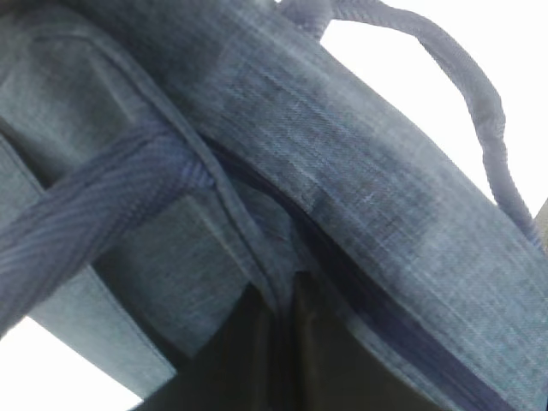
In this image, the depth of pixel (513, 17) is roughly 31.5 cm.
The depth at pixel (256, 331) is 8.6 cm.
Of the two, pixel (252, 296) and pixel (5, 381), the one nearest the camera is pixel (252, 296).
Comparing how far pixel (45, 390) and pixel (203, 383) are from the camera, the farther is pixel (45, 390).
The estimated depth of pixel (259, 385) from the camera is 6.8 cm.
The actual distance between pixel (259, 385) and pixel (252, 296) is close to 3.2 cm.
